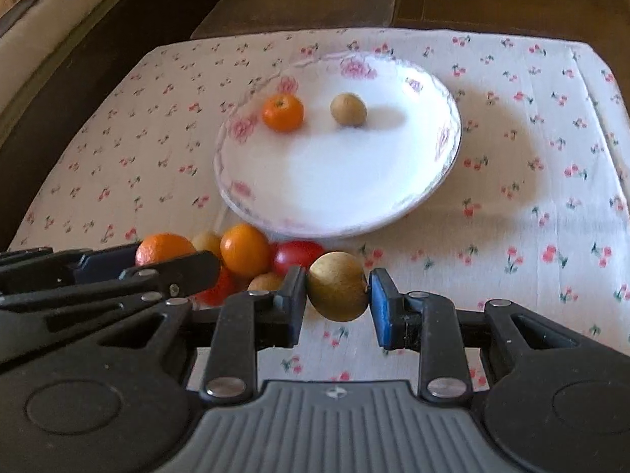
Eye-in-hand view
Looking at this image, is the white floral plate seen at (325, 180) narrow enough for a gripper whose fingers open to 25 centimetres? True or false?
True

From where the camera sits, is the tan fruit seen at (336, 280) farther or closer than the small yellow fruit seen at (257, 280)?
closer

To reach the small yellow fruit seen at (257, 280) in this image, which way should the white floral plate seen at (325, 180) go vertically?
down

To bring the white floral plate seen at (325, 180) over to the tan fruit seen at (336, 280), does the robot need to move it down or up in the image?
down

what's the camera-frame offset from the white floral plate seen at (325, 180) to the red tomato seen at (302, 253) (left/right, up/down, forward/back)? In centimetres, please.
left: 1.3, down: 4.5, back: 5.1

